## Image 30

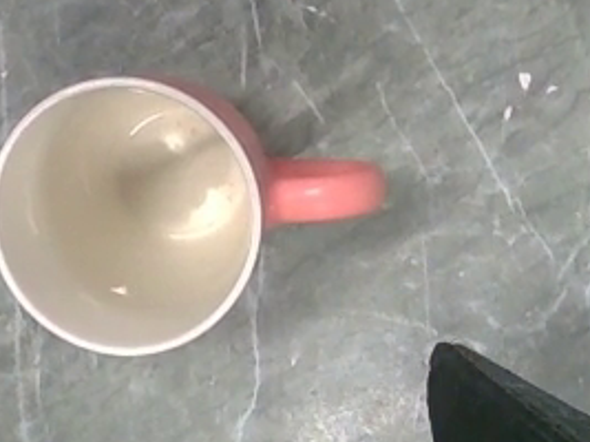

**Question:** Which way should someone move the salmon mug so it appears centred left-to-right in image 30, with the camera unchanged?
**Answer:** right

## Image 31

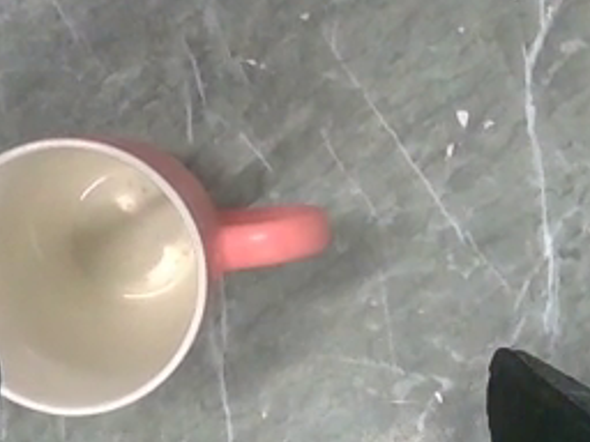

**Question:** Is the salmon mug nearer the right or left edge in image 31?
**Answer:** left

